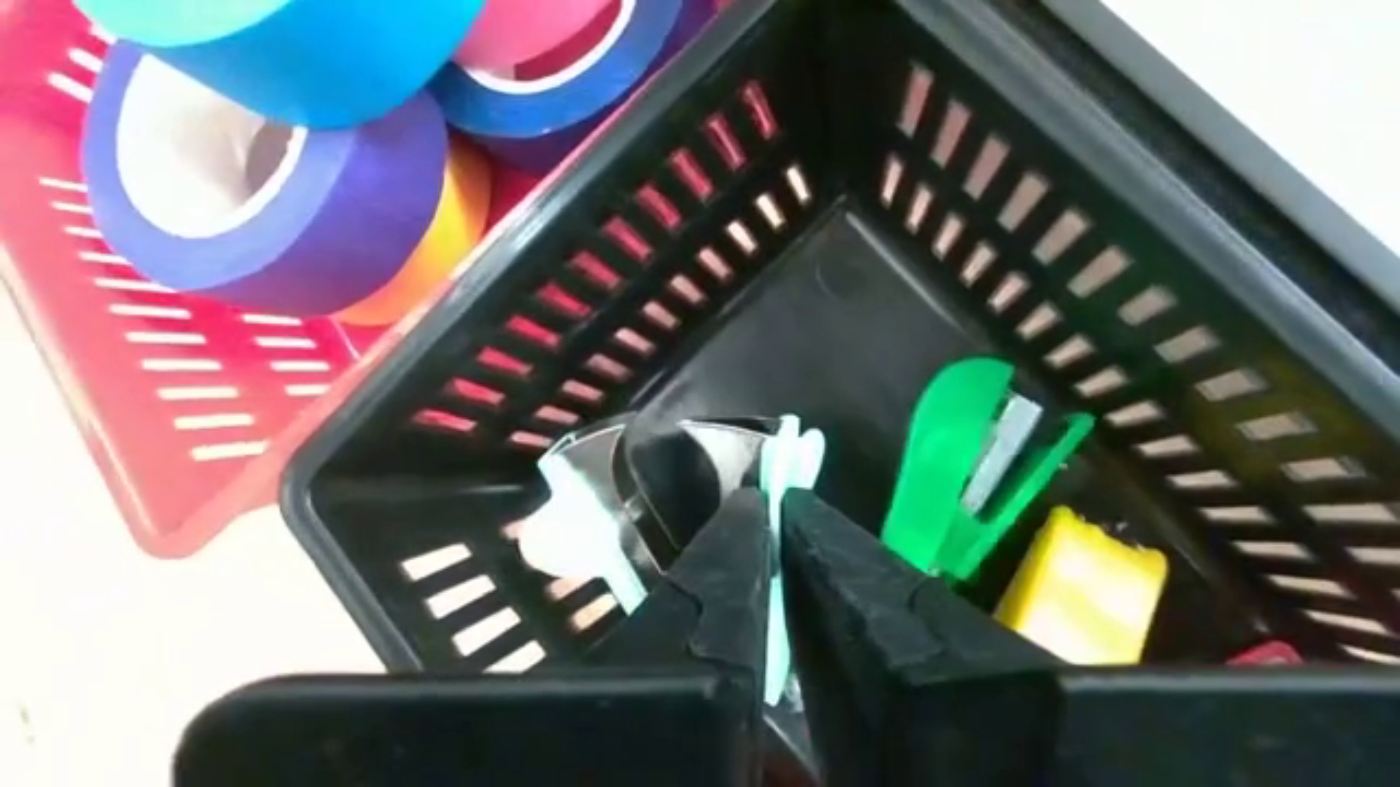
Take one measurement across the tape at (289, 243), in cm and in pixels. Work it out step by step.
Actual size ≈ 6.4 cm
Opposite edges: (81, 157), (433, 218)
Size in pixels = √((433 - 81)² + (218 - 157)²) = 357 px
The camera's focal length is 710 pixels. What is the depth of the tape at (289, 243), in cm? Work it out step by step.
Depth = focal length × actual size / size in pixels = 710 × 6.4 / 357 = 12.7 cm
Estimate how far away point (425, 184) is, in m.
0.133
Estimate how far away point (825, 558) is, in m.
0.080
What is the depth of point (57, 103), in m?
0.144
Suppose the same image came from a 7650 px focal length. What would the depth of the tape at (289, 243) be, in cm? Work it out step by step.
Depth = focal length × actual size / size in pixels = 7650 × 6.4 / 357 = 137.1 cm
